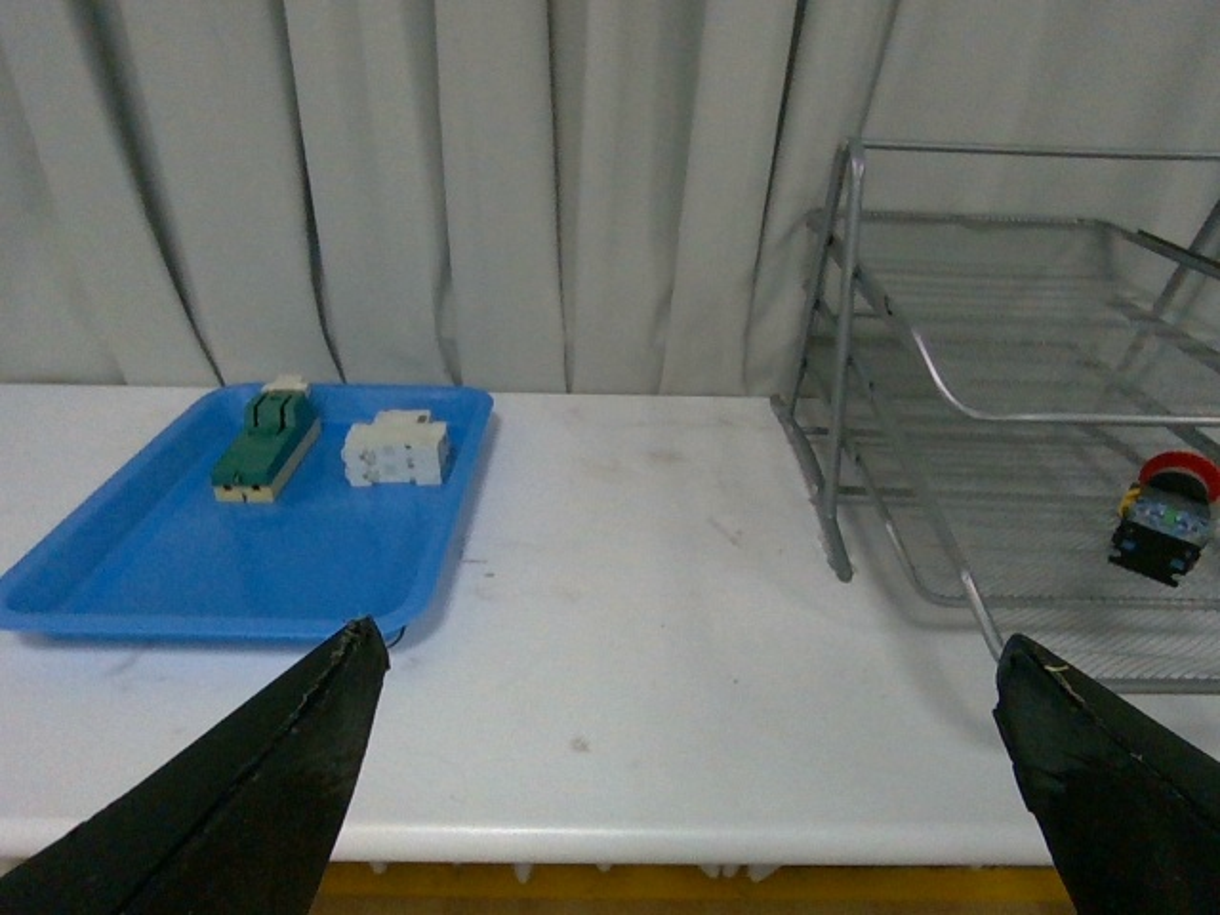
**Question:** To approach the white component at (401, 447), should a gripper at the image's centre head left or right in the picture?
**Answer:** Left.

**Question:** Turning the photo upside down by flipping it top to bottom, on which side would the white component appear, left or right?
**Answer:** Left.

